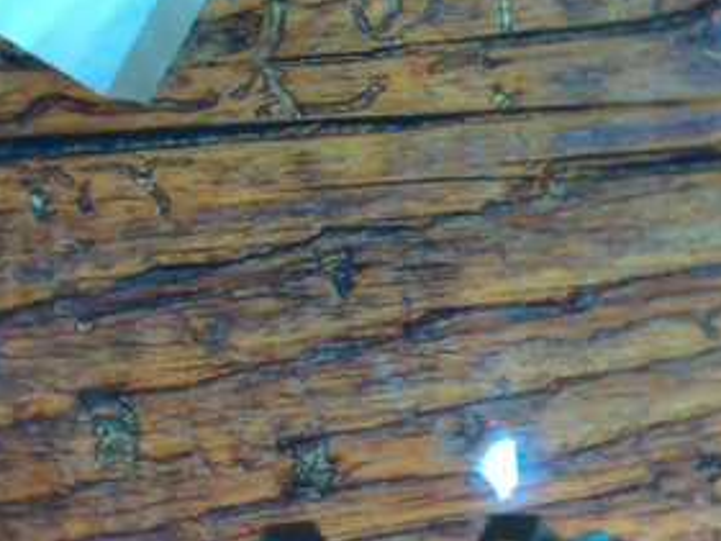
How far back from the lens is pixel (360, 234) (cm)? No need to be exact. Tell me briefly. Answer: Maybe 44 centimeters.
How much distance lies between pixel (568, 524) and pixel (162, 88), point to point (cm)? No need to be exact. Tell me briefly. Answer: approx 23 centimeters
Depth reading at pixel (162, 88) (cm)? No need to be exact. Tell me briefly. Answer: About 44 centimeters from the camera.
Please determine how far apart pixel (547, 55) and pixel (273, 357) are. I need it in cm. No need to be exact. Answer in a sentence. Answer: They're about 16 centimeters apart.
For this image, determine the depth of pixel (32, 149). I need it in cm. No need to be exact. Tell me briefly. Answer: Close to 44 centimeters.
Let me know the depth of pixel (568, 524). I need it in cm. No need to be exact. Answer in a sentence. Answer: The depth is 45 centimeters.
